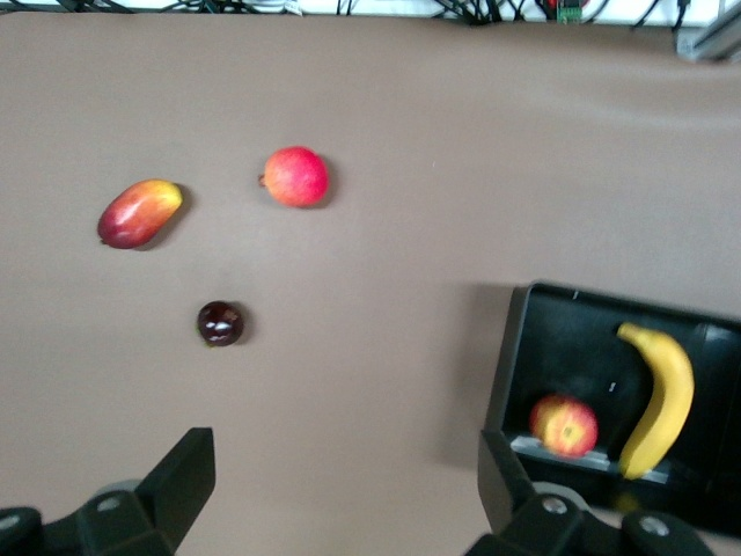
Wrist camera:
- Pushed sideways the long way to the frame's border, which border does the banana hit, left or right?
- left
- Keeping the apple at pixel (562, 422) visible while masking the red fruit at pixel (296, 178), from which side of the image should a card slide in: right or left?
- left
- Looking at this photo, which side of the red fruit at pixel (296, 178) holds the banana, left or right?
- right
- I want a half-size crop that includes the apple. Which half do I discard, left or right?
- left
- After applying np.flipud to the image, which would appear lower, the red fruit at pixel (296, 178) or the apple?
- the red fruit
